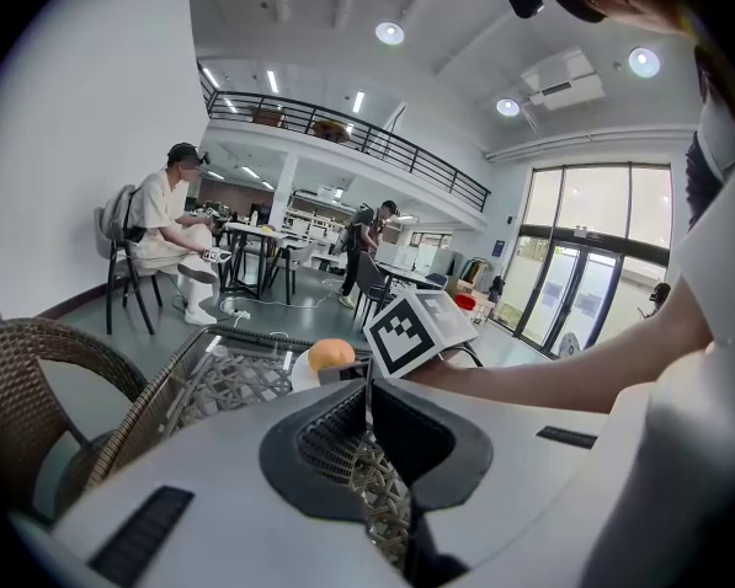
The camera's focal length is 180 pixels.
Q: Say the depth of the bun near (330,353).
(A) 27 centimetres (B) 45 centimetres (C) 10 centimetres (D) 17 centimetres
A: (A) 27 centimetres
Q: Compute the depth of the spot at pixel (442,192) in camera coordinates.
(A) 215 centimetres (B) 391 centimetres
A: (B) 391 centimetres
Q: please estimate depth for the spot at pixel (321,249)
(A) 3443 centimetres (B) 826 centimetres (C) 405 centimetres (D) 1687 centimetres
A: (C) 405 centimetres
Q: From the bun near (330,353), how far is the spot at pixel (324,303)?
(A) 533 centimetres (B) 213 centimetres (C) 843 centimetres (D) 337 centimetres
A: (B) 213 centimetres
